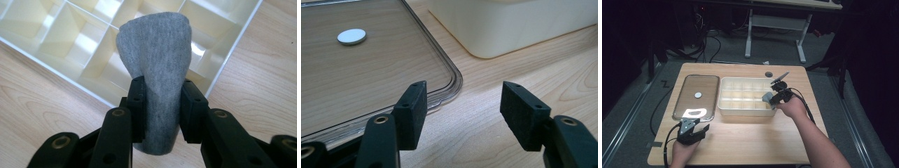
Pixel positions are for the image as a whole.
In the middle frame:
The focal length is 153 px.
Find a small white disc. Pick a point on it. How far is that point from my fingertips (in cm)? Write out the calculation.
Where the fingertips would meet: pixel (463, 86), depth ≈ 11.2 cm
Small white disc: pixel (352, 36), depth ≈ 20.7 cm
Forward = object depth - fingertip depth = 20.7 - 11.2 = 9.5 cm
Right of the fingertips ≈ -14.3 cm
Down from the fingertips ≈ -6.7 cm
Total distance = sqrt(forward^2 + right^2 + down^2) = sqrt(9.5^2 + (-14.3)^2 + (-6.7)^2) = 18.4 cm
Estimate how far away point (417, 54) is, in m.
0.197
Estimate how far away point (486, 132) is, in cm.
13.1
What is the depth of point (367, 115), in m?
0.135
